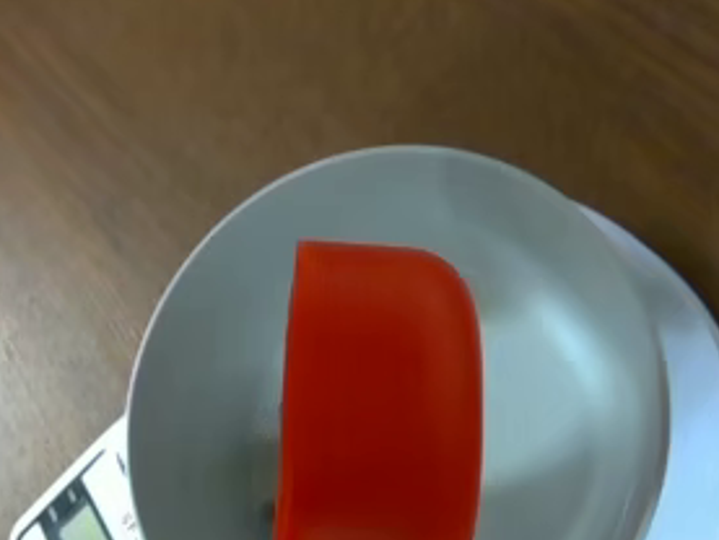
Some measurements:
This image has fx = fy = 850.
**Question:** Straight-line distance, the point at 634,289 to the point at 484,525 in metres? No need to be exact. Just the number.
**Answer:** 0.07

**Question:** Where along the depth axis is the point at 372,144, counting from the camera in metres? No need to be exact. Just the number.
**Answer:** 0.30

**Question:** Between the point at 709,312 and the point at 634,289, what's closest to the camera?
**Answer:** point at 634,289

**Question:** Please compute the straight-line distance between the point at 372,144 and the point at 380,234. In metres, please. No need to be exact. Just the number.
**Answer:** 0.09

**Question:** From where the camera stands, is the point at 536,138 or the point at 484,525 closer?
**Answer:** point at 484,525

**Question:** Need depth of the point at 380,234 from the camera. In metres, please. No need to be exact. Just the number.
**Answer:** 0.22

